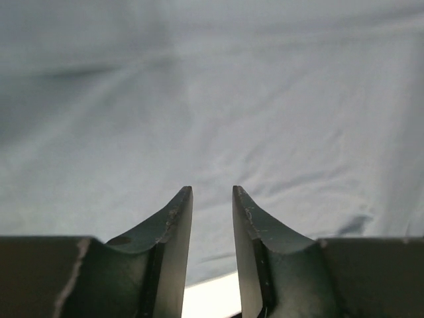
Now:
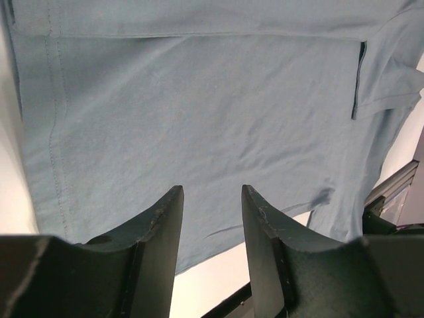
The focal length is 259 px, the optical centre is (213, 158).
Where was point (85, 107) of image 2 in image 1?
[37, 143]
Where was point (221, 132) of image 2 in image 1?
[207, 160]
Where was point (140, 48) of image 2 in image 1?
[91, 79]
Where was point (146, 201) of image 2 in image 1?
[119, 229]
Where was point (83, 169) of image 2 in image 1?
[44, 200]
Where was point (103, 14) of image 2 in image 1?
[41, 47]
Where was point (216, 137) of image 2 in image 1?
[201, 166]
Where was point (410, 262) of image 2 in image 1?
on the gripper
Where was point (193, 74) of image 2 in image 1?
[165, 101]
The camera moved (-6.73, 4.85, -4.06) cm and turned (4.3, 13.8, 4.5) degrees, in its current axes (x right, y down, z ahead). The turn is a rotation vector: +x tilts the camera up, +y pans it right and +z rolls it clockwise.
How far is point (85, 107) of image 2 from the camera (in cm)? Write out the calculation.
Match in image 1: (37, 143)
Lens distortion: small
With the camera's turn undone = (37, 143) rotated by (-4.3, -13.8, -4.5) degrees = (-75, 181)
Parallax in x = -75 - 85 = -160 px
Pixels from centre = -75 - 213 = -288 px
Depth = (focal length · move right - pixels from centre · move ahead) / parallax = (259 · (-6.73) - (-288) · (-4.06)) / (-160) = (-1743.07 - 1169.28) / (-160) = -2912.35 / (-160) = 18.2 cm
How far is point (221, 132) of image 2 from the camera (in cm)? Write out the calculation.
Match in image 1: (207, 160)
Lens distortion: small
With the camera's turn undone = (207, 160) rotated by (-4.3, -13.8, -4.5) degrees = (144, 183)
Parallax in x = 144 - 221 = -77 px
Pixels from centre = 144 - 213 = -69 px
Depth = (focal length · move right - pixels from centre · move ahead) / parallax = (259 · (-6.73) - (-69) · (-4.06)) / (-77) = (-1743.07 - 280.14) / (-77) = -2023.21 / (-77) = 26.3 cm
